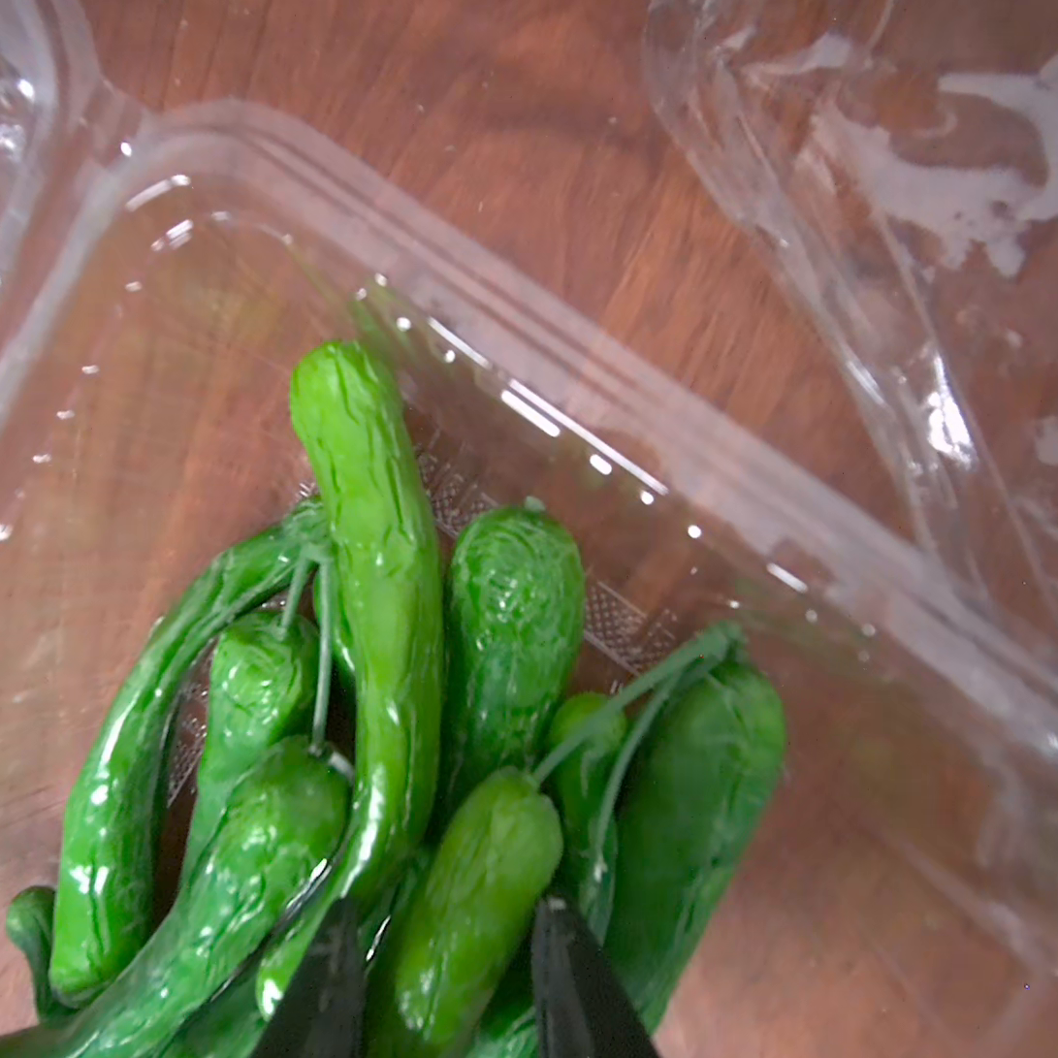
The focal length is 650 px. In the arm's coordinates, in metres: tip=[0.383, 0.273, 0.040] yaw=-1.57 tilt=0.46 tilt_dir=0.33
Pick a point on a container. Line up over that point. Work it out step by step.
Container: at (1026, 883)
Where the gripper would land: (470, 939)
Offset right in the picture ≈ 0.088 m
Offset up in the picture ≈ 0.003 m
Picture right, in the arm's axes = (cos(yaw), sin(yaw)) = (cos(-1.57), sin(-1.57)) = (0.001, -1.000)
Picture up, in the arm's axes = (-sin(yaw), cos(yaw)) = (1.000, 0.001)
Move = offset right * picture right + offset up * picture up = 0.088 * (0.001, -1.000) + 0.003 * (1.000, 0.001) = (0.003, -0.088) m
Goal = tip + move = (0.383, 0.273) + (0.003, -0.088) = (0.386, 0.185) m
Length of the move = sqrt(0.003^2 + (-0.088)^2) = 0.088 m
Already lined up (within 0.02 m)? 0.088 >= 0.02, so no
